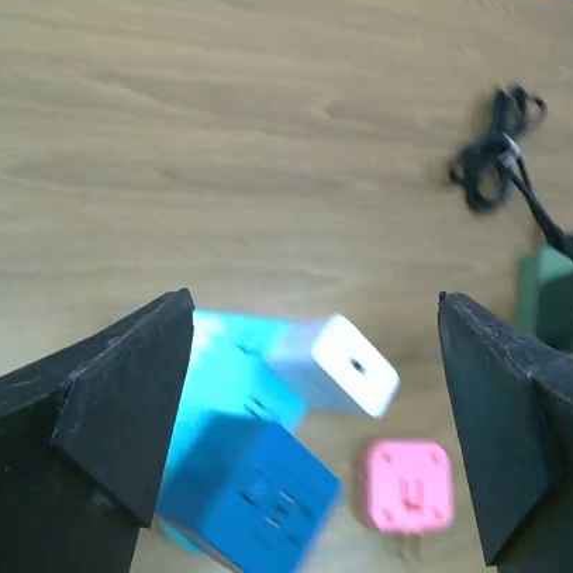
For the white charger to reach the pink plug, which vertical direction in the image does it need to move?
down

left or right: the pink plug position relative to gripper in the image?
right

Does pushing the gripper 30 millimeters ahead make its fingertips overshoot the white charger? (Y/N)
N

